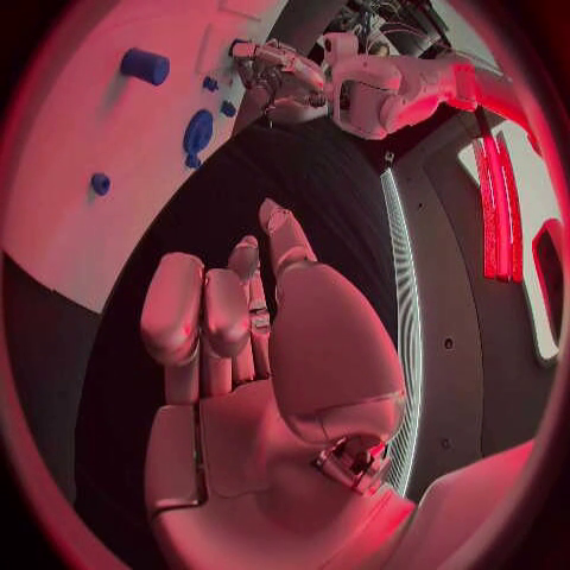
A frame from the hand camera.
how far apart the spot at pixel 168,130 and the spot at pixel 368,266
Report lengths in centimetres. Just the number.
141.6

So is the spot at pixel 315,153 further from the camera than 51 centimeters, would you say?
Yes

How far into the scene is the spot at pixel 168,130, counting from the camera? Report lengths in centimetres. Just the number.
12.7

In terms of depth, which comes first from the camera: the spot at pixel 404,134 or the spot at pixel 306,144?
spot at pixel 306,144

